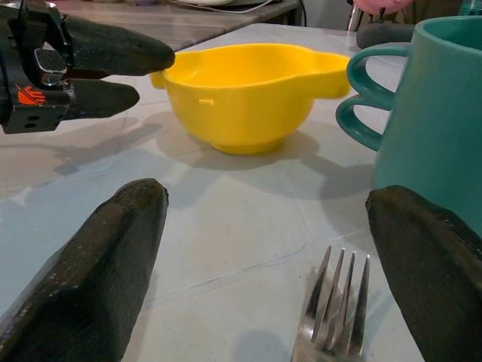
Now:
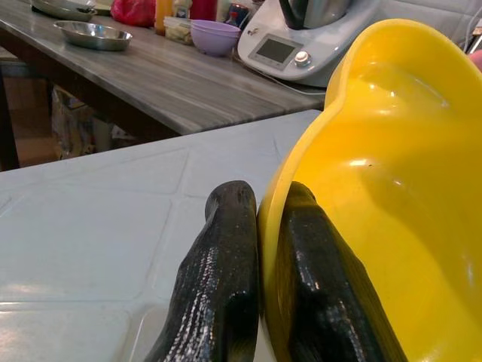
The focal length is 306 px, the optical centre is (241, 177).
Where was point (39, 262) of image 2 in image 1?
[30, 160]
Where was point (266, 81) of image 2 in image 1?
[202, 12]
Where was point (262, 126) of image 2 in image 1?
[204, 45]
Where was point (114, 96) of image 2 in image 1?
hidden
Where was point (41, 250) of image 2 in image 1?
[29, 155]
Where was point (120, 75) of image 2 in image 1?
hidden
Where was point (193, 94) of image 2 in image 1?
hidden
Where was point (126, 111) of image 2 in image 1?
hidden
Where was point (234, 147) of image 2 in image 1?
hidden
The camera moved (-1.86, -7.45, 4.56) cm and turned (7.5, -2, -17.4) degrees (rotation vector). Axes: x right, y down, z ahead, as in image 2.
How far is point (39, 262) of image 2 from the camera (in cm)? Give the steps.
Same point in image 1: (30, 160)
Lens distortion: small
Without the rotation = (30, 160) rotated by (-7.5, 2, 17.4) degrees = (56, 141)
Parallax in y = 141 - 262 = -121 px
Pixels from centre = 141 - 177 = -36 px
Depth = (focal length * move down - pixels from centre * move ahead) / parallax = (306 * (-7.45) - (-36) * 4.56) / (-121) = (-2279.7 - (-164.16)) / (-121) = -2115.54 / (-121) = 17.5 cm
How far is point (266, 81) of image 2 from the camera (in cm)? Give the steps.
Same point in image 1: (202, 12)
Lens distortion: small
Without the rotation = (202, 12) rotated by (-7.5, 2, 17.4) degrees = (257, 58)
Parallax in y = 58 - 81 = -23 px
Pixels from centre = 58 - 177 = -119 px
Depth = (focal length * move down - pixels from centre * move ahead) / parallax = (306 * (-7.45) - (-119) * 4.56) / (-23) = (-2279.7 - (-542.64)) / (-23) = -1737.06 / (-23) = 75.5 cm
